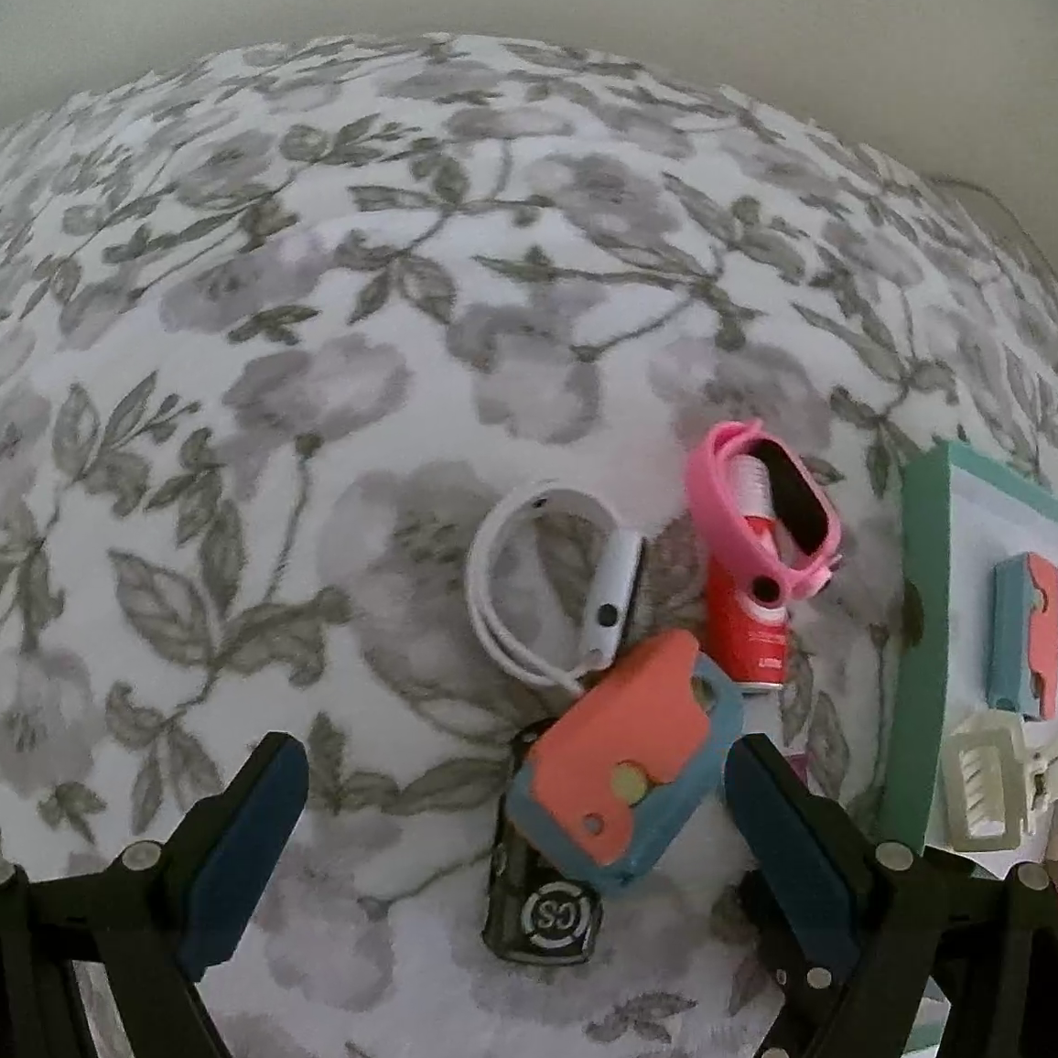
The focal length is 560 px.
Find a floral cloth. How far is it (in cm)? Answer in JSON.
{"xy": [156, 446], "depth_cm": 17.7}
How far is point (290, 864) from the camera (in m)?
0.149
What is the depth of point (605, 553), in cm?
14.7
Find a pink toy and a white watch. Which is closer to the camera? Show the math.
Pink toy: at (802, 508), depth ≈ 16.6 cm
White watch: at (614, 582), depth ≈ 14.1 cm
Depths: 14.1 < 16.6
Closer to the camera: white watch
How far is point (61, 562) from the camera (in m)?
0.164
